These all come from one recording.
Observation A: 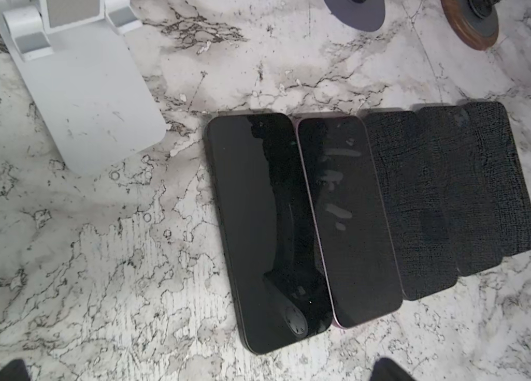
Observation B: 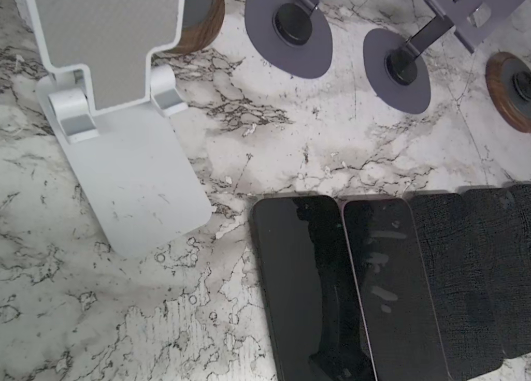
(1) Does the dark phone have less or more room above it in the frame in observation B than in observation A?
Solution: More.
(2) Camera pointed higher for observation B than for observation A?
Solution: Yes.
